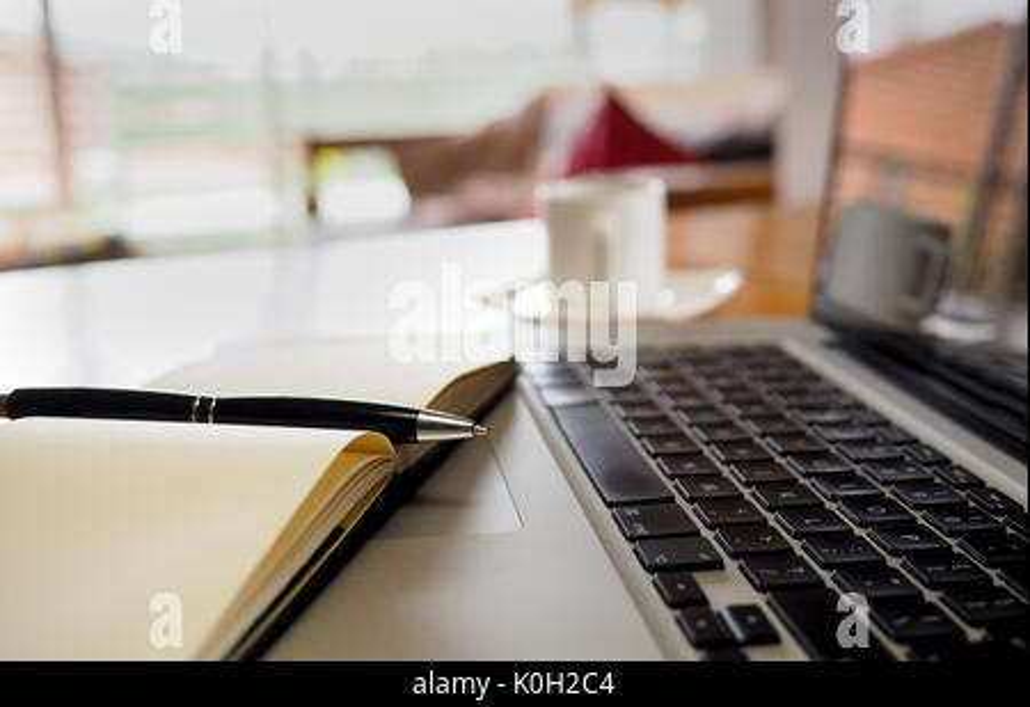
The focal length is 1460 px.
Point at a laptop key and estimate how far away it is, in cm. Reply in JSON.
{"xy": [609, 456], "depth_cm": 54.4}
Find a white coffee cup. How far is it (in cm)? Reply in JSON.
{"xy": [607, 232], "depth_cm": 75.5}
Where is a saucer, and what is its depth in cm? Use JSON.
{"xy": [667, 307], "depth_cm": 74.6}
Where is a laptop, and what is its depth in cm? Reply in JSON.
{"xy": [761, 440], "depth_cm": 55.5}
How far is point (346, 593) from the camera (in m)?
0.47
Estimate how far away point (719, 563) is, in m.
0.47
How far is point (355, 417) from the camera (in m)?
0.51
